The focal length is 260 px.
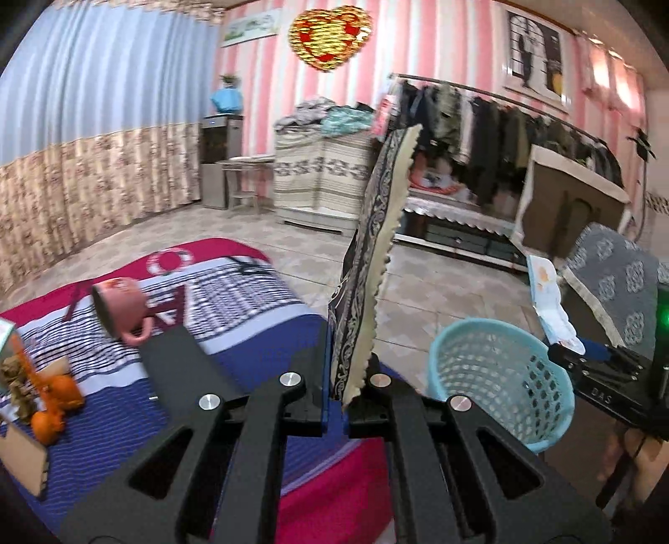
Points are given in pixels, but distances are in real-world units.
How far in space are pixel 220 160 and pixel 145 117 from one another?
0.959m

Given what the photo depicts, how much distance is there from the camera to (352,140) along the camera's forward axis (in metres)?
1.682

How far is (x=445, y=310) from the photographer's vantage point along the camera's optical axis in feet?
4.051

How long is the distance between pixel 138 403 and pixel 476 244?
2.057 meters

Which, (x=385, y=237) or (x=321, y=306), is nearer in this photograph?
(x=385, y=237)

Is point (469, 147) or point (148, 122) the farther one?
point (148, 122)

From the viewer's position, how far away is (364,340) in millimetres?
69

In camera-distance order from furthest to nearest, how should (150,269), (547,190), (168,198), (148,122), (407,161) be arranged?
(168,198) > (148,122) > (547,190) > (150,269) > (407,161)

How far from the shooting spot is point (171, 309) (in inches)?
12.33

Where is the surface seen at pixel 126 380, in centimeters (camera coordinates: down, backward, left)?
(12.6, -19.5, 23.0)

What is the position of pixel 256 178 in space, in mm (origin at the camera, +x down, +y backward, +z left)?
(-859, -2362, 767)

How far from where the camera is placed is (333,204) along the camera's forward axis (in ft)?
6.341

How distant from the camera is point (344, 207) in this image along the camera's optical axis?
6.297 feet

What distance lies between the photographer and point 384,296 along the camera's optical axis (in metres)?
1.307

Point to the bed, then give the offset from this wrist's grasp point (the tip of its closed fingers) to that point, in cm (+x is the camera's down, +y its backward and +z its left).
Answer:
[259,352], offset (6.1, -14.0, 8.3)

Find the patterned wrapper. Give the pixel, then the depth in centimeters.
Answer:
(368, 268), 6.9 centimeters

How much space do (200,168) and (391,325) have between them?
2.508m

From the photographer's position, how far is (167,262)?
38.3cm

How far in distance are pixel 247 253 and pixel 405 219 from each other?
1.603 meters
